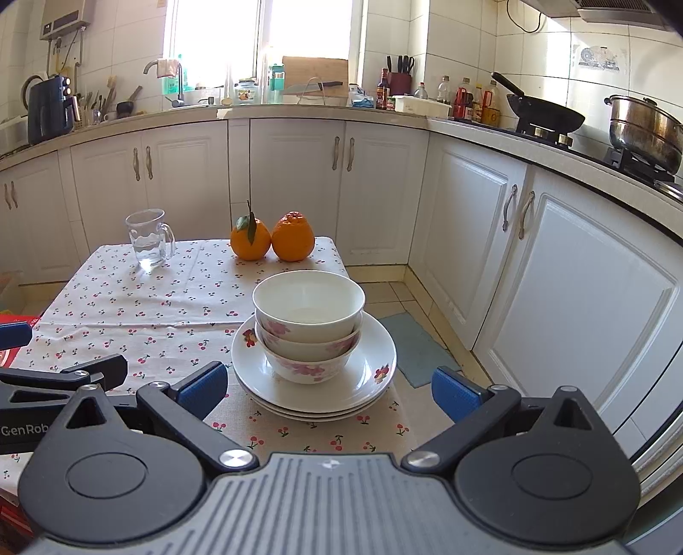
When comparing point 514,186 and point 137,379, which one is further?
point 514,186

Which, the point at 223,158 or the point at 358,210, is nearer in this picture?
the point at 223,158

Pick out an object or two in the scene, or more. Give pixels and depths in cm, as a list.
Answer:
- worktop (128, 308): 44.0 cm

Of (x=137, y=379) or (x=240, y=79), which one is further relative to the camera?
(x=240, y=79)

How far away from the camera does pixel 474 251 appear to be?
100.5cm

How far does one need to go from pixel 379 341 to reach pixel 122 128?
49.81 inches

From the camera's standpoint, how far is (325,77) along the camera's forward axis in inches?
53.92

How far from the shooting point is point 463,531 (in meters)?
0.034

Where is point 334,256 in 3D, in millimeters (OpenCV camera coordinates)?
(9, -74, 634)

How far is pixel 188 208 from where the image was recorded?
1.219 m

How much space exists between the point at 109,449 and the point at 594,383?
2.742 ft

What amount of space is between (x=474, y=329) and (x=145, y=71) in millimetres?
1808

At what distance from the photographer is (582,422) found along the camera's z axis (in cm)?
6.0

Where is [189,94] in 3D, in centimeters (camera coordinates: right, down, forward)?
(-74.3, -104.5, 131.5)

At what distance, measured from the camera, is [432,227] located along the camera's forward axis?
1.301 metres

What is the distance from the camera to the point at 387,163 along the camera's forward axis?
1266 mm

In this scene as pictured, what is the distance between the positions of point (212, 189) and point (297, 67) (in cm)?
79.6

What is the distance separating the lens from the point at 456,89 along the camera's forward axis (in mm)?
1271
